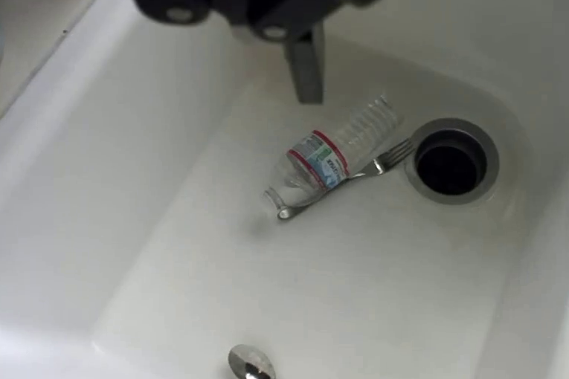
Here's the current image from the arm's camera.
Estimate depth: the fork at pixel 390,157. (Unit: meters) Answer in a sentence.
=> The estimated depth of the fork at pixel 390,157 from the camera is 0.428 meters.
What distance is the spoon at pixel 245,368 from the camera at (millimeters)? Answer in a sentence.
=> The camera is separated from the spoon at pixel 245,368 by 366 millimeters.
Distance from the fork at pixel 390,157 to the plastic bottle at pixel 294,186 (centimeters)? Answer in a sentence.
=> In the real scene, the plastic bottle at pixel 294,186 and the fork at pixel 390,157 are separated by 7.8 centimeters, point to point.
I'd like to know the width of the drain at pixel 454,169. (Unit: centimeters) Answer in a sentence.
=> The real-world width of the drain at pixel 454,169 is close to 6.7 centimeters.
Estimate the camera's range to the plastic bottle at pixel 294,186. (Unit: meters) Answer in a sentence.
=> The camera sees the plastic bottle at pixel 294,186 at a depth of 0.409 meters.
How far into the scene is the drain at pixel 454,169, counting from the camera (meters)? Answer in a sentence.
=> Along the camera's viewing axis, the drain at pixel 454,169 is 0.428 meters out.
